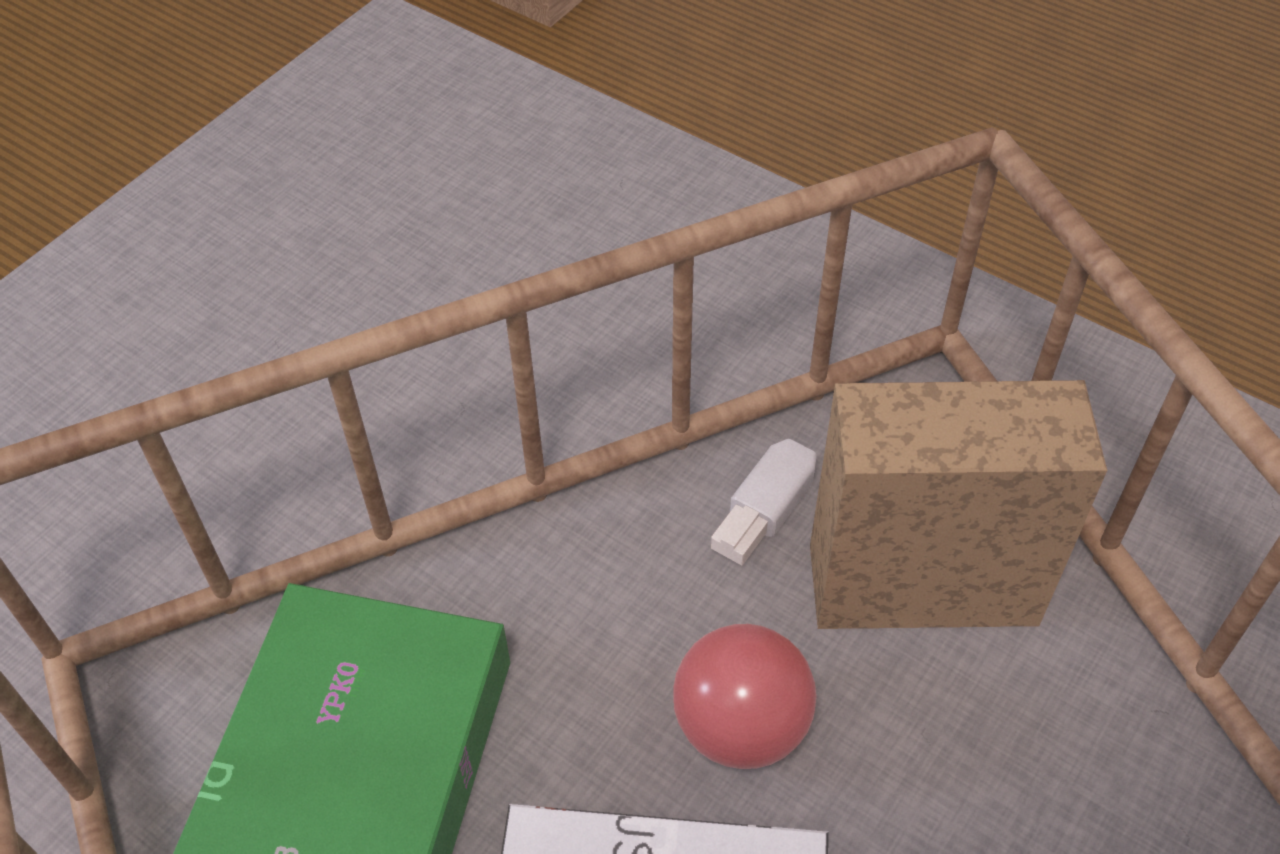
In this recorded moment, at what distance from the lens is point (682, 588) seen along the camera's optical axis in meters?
0.439

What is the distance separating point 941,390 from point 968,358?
0.350ft

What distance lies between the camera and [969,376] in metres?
0.478

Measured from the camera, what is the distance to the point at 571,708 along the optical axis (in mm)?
415

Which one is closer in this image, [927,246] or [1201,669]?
[1201,669]

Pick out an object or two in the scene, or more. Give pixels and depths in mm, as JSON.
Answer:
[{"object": "ball", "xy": [744, 696], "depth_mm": 375}, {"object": "plug", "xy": [765, 499], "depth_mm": 444}]

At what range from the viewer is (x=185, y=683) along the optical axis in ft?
1.382

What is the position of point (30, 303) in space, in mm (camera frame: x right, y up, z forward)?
(-221, 45, 514)

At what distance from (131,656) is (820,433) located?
22.9 cm

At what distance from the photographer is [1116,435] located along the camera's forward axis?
0.472m

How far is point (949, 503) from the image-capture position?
375 millimetres

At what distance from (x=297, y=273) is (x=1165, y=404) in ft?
1.006

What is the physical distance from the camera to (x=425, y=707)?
1.272 feet

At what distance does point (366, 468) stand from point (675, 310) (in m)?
0.101

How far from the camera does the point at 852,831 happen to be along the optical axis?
1.284ft

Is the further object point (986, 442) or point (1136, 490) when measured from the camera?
point (1136, 490)

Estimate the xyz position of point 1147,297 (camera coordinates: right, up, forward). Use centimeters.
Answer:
(13.5, 3.5, 37.7)
